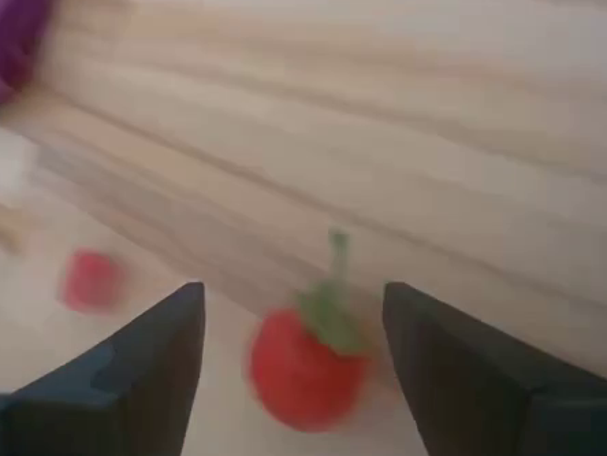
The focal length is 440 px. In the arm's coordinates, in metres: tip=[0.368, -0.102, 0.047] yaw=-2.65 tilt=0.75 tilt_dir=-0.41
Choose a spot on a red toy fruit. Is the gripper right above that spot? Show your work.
Red toy fruit: pixel (309, 362)
Where the gripper would land: (369, 299)
Gap right in the image ≈ -0.011 m
Gap up in the image ≈ -0.019 m
Image right, in the arm's axes = (cos(yaw), sin(yaw)) = (cos(-2.65), sin(-2.65)) = (-0.882, -0.472)
Image up, in the arm's axes = (-sin(yaw), cos(yaw)) = (0.472, -0.882)
Move = gap right * image right + gap up * image up = -0.011 * (-0.882, -0.472) + (-0.019) * (0.472, -0.882) = (0.001, 0.022) m
Goal = tip + move = (0.368, -0.102) + (0.001, 0.022) = (0.369, -0.080) m
Length of the move = sqrt(0.001^2 + 0.022^2) = 0.022 m
Lined up (within 0.02 m)? 0.022 >= 0.02, so no
